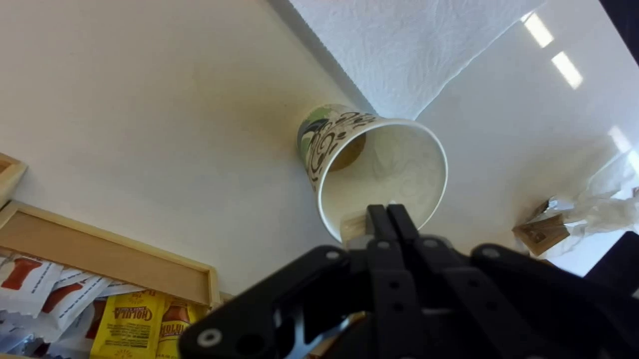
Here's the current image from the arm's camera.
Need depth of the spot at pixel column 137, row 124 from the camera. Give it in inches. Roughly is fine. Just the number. 11
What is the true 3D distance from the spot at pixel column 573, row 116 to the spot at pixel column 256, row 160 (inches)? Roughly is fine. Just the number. 14
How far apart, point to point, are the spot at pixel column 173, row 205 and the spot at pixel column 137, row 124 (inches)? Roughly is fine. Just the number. 3
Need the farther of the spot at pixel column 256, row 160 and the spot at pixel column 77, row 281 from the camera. spot at pixel column 256, row 160
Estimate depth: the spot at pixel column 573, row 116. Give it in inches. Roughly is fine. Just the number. 16
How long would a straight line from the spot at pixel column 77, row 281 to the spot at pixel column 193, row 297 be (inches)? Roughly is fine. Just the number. 3
